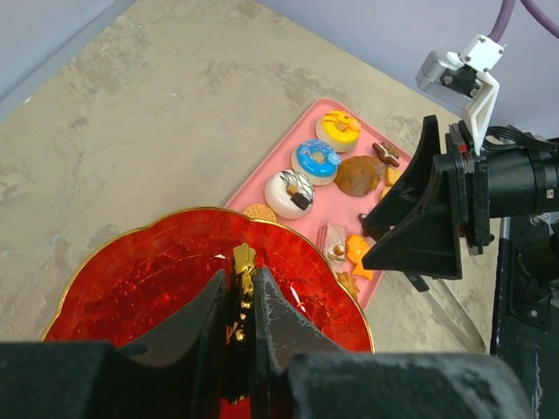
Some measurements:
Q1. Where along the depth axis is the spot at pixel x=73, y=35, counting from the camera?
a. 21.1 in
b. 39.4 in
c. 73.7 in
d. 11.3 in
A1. a

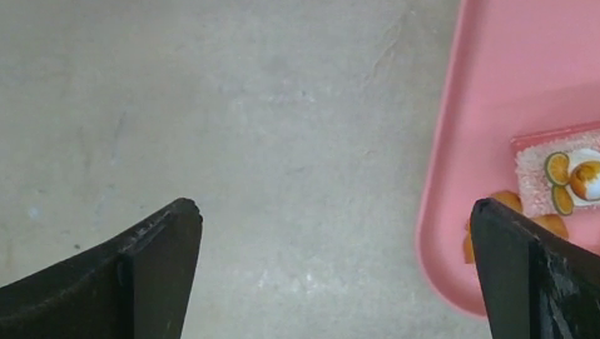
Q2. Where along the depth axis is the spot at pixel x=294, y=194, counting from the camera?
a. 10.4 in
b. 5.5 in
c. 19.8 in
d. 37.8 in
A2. a

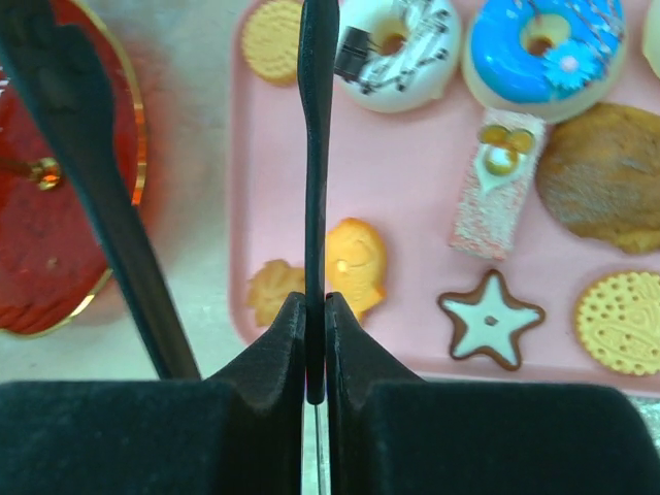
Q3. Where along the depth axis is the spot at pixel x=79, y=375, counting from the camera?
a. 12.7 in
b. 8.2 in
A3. a

